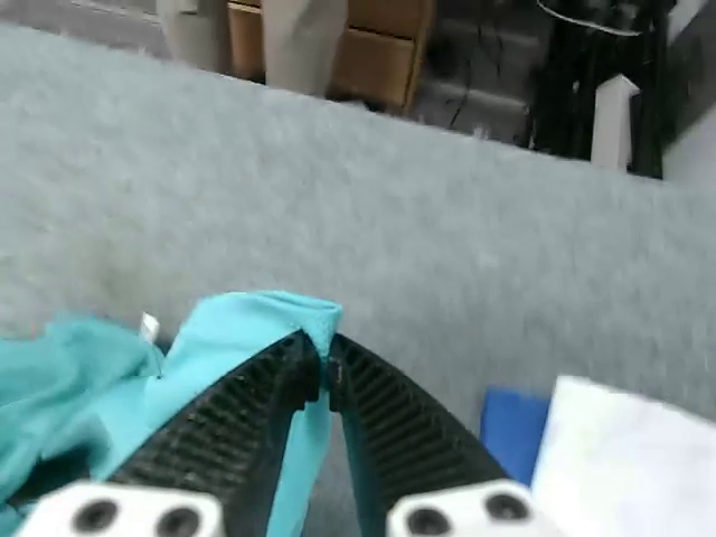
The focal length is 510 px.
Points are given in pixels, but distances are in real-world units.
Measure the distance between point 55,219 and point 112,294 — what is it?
3.20 inches

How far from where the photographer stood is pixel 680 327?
0.353 meters

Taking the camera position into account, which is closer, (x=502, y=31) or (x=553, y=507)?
(x=553, y=507)

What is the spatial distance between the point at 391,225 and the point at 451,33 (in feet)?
3.455

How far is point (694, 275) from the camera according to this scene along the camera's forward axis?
0.367 m

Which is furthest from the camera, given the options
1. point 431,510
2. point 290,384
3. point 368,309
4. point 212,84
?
point 212,84

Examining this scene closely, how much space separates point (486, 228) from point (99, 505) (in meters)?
0.339

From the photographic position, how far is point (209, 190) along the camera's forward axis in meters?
0.393

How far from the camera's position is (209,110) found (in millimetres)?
419

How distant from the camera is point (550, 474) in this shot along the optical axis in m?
0.290

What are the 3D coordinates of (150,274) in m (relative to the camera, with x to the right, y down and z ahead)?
(-0.145, 0.009, 0.368)

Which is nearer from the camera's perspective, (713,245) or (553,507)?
(553,507)

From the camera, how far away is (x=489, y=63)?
1224 millimetres

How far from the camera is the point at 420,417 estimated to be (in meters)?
0.099

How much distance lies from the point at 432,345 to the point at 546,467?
0.325ft

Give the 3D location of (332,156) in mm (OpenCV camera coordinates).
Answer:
(-15, -84, 401)

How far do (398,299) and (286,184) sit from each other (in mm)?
125

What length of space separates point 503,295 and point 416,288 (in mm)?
62

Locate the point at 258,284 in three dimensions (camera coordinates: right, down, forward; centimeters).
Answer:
(-6.6, 1.6, 36.4)

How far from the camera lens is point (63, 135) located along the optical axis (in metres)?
0.415

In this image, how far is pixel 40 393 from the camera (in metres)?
0.312

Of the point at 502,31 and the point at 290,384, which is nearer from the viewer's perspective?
the point at 290,384

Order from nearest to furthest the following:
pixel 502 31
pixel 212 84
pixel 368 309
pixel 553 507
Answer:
pixel 553 507, pixel 368 309, pixel 212 84, pixel 502 31
